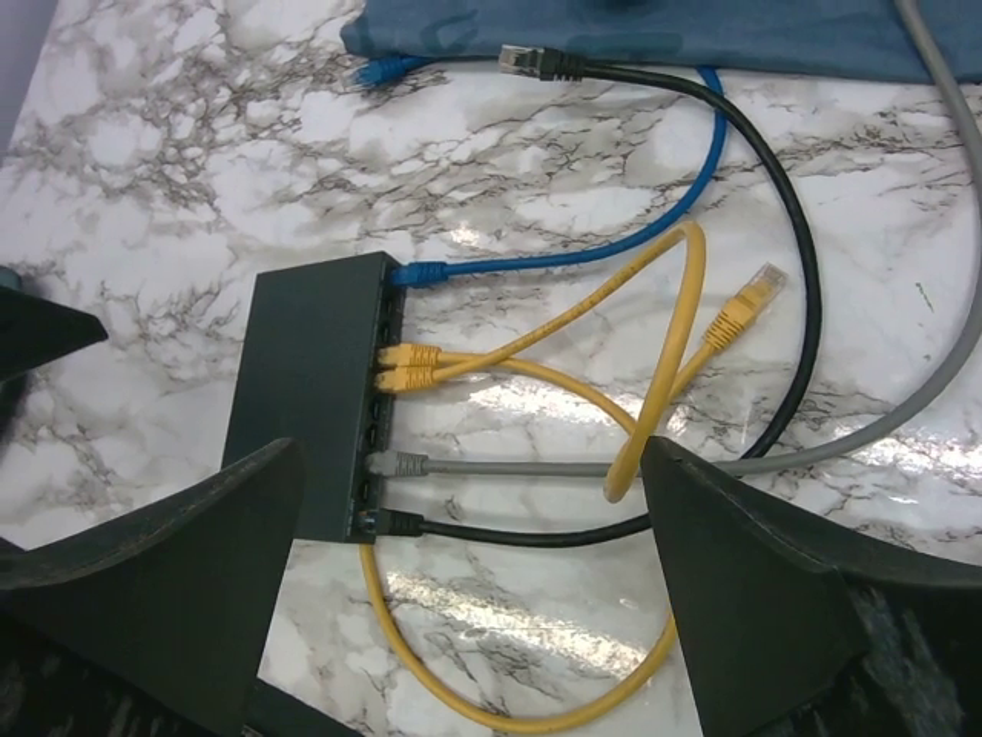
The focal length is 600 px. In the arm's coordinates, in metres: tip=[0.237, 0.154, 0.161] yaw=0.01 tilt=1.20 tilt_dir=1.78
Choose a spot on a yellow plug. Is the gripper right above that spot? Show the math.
Yellow plug: at (758, 292)
Going straight down, the gripper lands at: (624, 494)
Offset right in the image ≈ 0.068 m
Offset up in the image ≈ 0.081 m
Image right, in the arm's axes = (cos(yaw), sin(yaw)) = (cos(0.01), sin(0.01)) = (1.000, 0.010)
Image up, in the arm's axes = (-sin(yaw), cos(yaw)) = (-0.010, 1.000)
Move = offset right × image right + offset up × image up = 0.068 × (1.000, 0.010) + 0.081 × (-0.010, 1.000) = (0.067, 0.082) m
Target = tip + move = (0.237, 0.154) + (0.067, 0.082) = (0.304, 0.236) m
Distance to move = √(0.067² + 0.082²) = 0.106 m
Lined up (within 0.02 m)? 0.106 ≥ 0.02, so no
